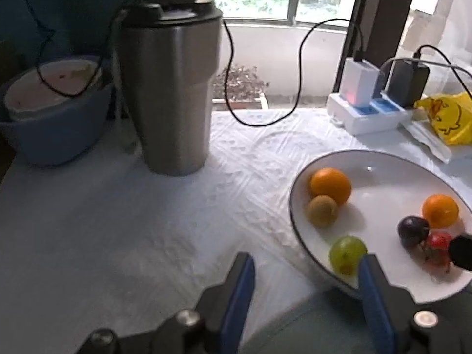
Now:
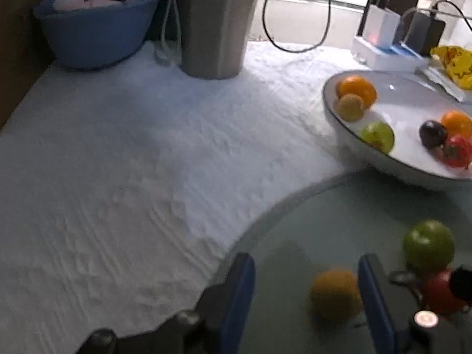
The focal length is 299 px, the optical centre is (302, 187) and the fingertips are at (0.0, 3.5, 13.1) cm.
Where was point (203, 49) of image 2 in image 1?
[161, 146]
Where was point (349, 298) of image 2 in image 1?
out of view
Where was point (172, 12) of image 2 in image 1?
[123, 107]
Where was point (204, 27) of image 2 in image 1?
[158, 125]
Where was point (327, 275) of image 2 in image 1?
out of view
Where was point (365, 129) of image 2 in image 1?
[335, 248]
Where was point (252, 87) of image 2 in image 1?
[217, 184]
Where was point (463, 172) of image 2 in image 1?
[445, 271]
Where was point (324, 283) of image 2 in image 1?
out of view
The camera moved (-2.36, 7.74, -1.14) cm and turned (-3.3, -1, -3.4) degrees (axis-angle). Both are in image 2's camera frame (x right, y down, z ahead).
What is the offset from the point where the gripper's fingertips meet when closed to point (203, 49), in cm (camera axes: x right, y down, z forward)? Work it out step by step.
In image 1: (161, 146)
Lens distortion: too large to triangulate
Depth: about 25.9 cm
Right of the camera: about -9.7 cm
Down from the camera: about -13.5 cm
From the fingertips = (right, down, depth) - fingertips = (-9.7, -13.5, 25.9) - (0.0, 3.5, 13.1) = (-9.7, -17.0, 12.8) cm
Between the fingers? no
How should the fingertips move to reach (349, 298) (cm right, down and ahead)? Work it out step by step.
In image 1: out of view, so can't triangulate
Depth: about 13.0 cm
Right of the camera: about 2.2 cm
Down from the camera: about 5.1 cm
From the fingertips = (right, down, depth) - fingertips = (2.2, 5.1, 13.0) - (0.0, 3.5, 13.1) = (2.2, 1.6, -0.1) cm
Between the fingers? maybe
